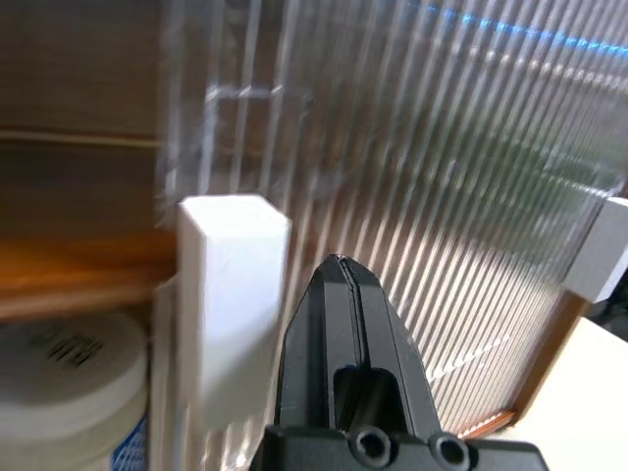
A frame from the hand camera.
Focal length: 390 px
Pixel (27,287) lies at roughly 10 cm from the camera.
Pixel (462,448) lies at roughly 7 cm from the camera.
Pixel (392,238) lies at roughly 16 cm from the camera.
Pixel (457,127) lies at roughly 15 cm from the camera.
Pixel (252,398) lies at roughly 9 cm from the camera.
